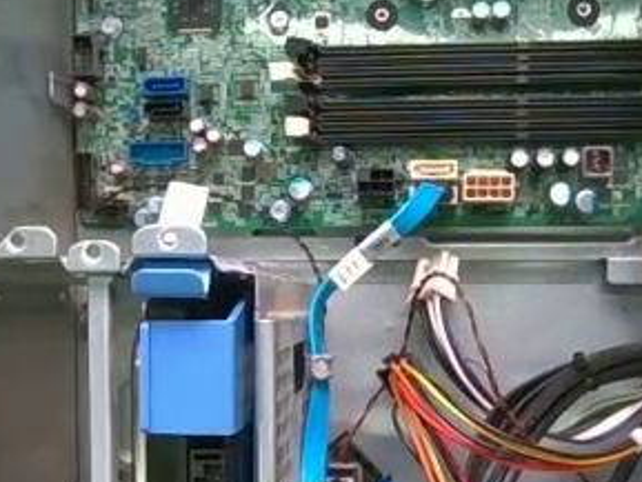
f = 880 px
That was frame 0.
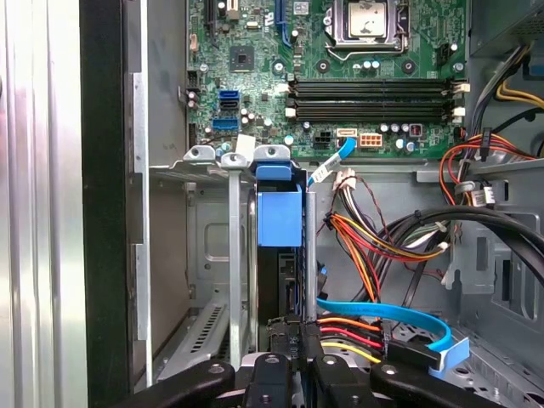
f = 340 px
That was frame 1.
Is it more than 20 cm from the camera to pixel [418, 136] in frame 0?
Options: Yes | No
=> Yes
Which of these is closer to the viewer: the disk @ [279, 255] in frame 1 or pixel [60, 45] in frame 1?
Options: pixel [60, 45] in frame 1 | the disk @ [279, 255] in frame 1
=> the disk @ [279, 255] in frame 1
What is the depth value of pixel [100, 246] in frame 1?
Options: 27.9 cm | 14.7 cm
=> 14.7 cm
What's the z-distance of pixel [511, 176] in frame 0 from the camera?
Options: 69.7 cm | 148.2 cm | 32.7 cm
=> 32.7 cm
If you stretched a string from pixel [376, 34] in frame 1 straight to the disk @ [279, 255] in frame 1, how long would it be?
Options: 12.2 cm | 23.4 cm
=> 23.4 cm
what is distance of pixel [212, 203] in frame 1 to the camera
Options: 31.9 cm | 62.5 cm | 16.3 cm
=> 31.9 cm
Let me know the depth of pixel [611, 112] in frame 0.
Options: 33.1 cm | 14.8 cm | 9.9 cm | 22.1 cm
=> 33.1 cm
